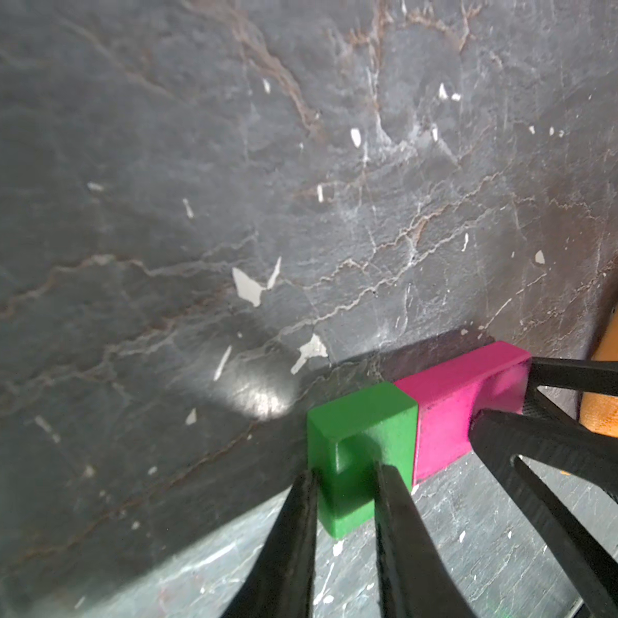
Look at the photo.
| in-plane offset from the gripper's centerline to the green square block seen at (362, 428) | 4 mm to the right, 23 mm up |
